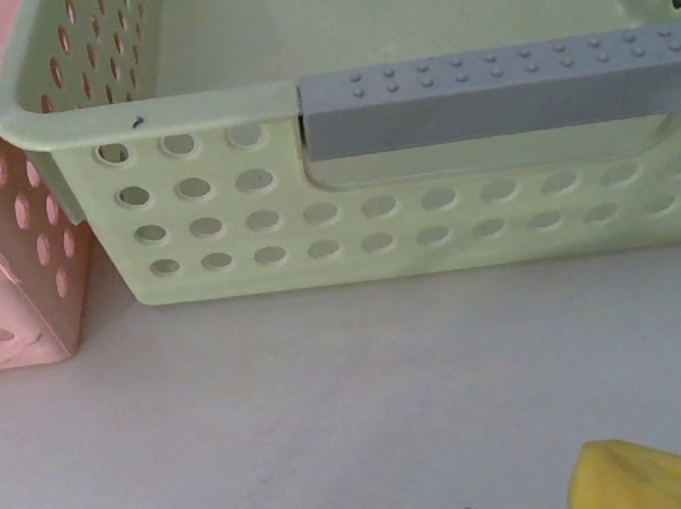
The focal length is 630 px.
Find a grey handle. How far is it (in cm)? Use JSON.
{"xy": [665, 68], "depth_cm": 11.5}
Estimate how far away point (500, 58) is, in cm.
12.0
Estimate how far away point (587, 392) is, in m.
0.16
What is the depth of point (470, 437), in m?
0.16
